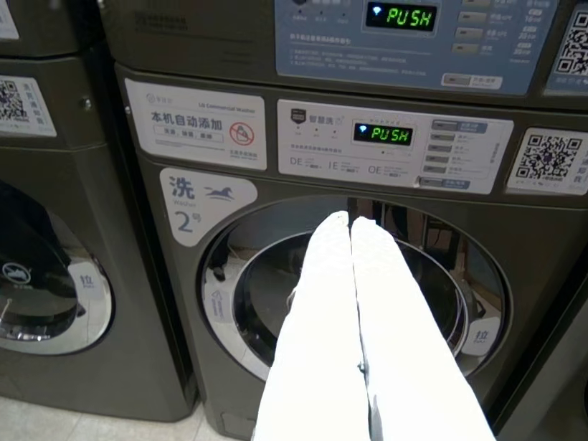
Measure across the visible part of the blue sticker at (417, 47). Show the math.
True size ≈ 27.9 cm
Endpoints: (276, 47), (541, 47)
Apparent size = 541 - 276 = 265 px
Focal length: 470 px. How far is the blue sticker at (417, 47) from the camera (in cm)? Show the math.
Distance from the camera = focal length × true size / apparent size = 470 × 27.9 / 265 = 49.5 cm
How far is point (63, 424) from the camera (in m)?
1.27
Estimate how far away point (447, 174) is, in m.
0.60
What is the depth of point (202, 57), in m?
0.55
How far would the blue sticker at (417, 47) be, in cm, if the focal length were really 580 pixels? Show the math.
Distance from the camera = focal length × true size / apparent size = 580 × 27.9 / 265 = 61.1 cm
